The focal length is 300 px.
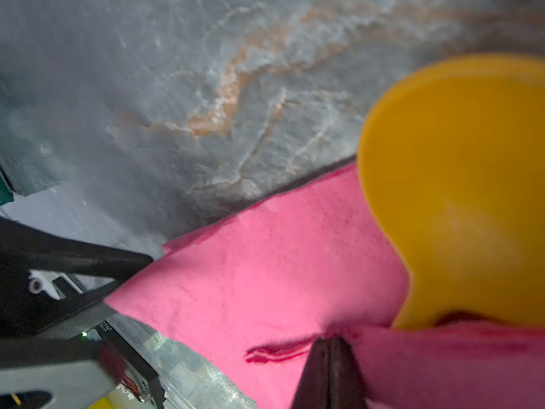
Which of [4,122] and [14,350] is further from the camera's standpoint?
[4,122]

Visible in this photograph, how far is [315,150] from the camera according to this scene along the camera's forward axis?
0.069 m

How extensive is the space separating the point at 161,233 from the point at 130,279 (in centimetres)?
2.5

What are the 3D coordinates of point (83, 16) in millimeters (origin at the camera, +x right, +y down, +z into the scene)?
(-63, -60, 111)

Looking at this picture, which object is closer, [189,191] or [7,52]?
[189,191]

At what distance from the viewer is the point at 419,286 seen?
5.7 centimetres

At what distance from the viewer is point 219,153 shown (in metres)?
0.094

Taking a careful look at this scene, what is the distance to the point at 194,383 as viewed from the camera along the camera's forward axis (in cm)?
24.2

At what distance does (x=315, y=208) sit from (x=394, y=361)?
0.123 feet

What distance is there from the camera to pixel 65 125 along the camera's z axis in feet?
0.569

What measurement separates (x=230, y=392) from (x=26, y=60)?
19.8 cm

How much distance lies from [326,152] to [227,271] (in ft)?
0.208

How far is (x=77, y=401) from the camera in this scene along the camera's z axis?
0.100 meters

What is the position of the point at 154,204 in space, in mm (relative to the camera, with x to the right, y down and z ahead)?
(-50, 0, 143)

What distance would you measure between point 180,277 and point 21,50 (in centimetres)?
13.3

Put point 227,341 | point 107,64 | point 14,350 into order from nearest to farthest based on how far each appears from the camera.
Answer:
point 14,350 < point 107,64 < point 227,341

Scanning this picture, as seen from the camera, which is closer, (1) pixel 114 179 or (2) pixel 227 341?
(2) pixel 227 341

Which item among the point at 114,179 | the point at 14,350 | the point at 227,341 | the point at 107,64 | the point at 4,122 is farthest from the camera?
the point at 4,122

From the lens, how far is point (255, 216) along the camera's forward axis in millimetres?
90

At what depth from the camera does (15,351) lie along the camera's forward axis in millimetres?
93

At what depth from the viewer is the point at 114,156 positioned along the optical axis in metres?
0.149

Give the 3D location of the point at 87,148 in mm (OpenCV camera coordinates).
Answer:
(-88, -27, 165)

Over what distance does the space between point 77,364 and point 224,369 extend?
75 mm
